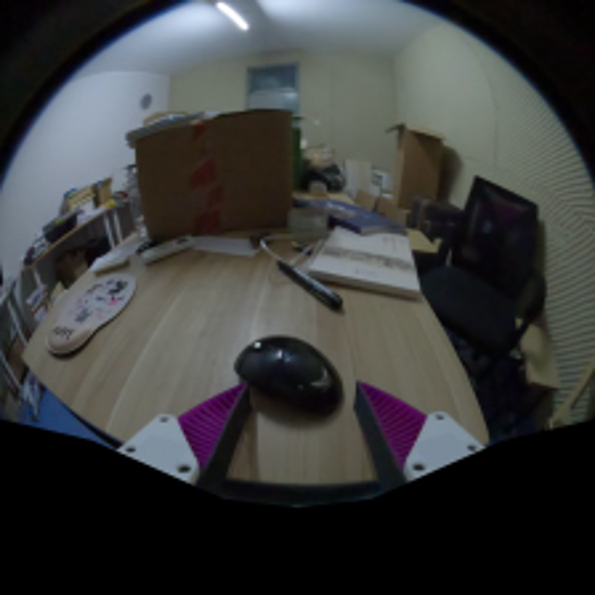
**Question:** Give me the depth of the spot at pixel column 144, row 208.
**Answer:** Depth: 50.0 centimeters.

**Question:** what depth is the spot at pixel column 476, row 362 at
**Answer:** Roughly 100.2 centimeters.

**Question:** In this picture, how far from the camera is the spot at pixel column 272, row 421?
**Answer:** Somewhere near 17.9 centimeters.

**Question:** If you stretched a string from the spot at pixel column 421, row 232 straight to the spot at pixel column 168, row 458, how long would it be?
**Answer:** 182.4 centimeters or so.

